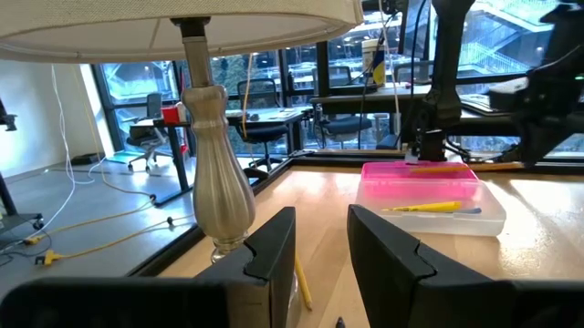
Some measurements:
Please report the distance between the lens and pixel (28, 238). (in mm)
2294 millimetres.
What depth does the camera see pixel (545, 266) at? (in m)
0.353 metres.
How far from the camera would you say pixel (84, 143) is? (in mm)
4394 millimetres.
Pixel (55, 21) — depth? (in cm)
13.3 centimetres.
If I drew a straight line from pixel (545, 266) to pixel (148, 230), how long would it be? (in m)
2.372 metres.
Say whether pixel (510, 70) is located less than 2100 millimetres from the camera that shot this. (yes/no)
No.
